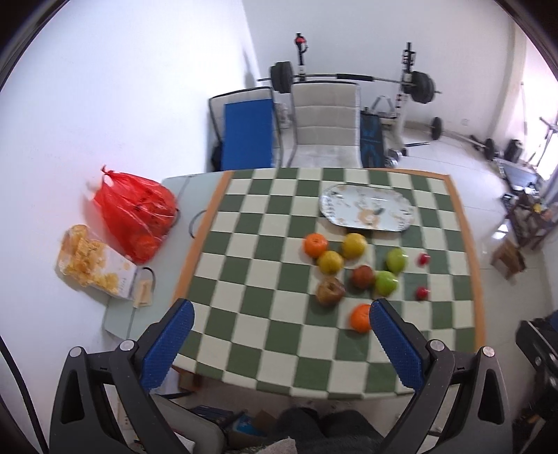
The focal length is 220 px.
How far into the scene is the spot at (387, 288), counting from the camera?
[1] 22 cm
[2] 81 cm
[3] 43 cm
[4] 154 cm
3
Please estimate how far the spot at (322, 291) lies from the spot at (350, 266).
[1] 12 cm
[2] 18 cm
1
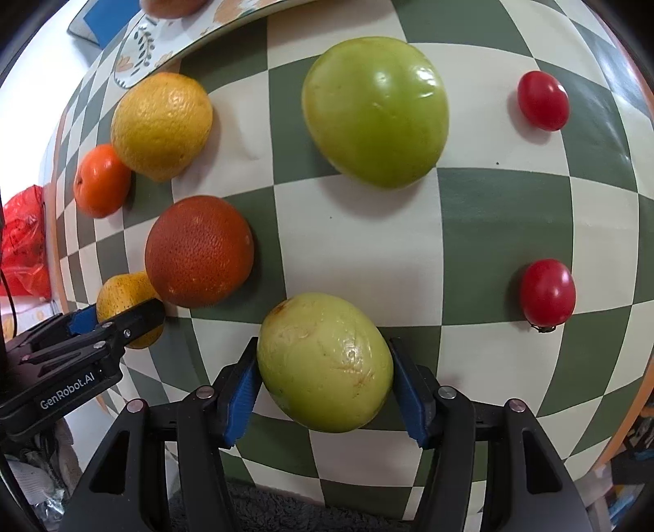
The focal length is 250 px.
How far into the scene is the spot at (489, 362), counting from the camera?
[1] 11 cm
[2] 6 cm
1
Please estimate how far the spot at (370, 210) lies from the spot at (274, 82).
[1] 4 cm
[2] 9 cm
2
